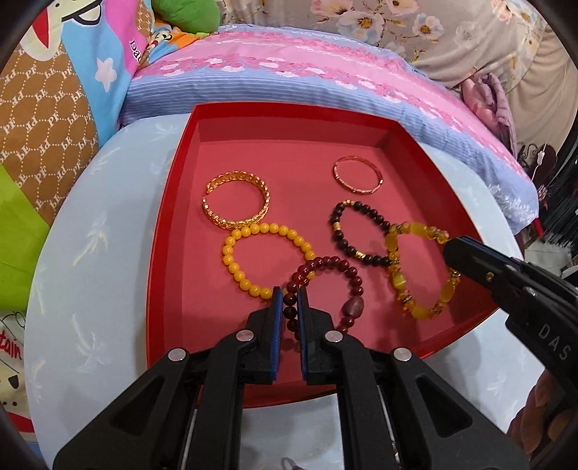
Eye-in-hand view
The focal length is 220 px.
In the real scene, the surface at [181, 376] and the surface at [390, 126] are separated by 30.8cm, point to point.
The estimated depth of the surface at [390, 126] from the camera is 23.9cm.
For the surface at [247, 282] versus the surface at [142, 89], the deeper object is the surface at [142, 89].
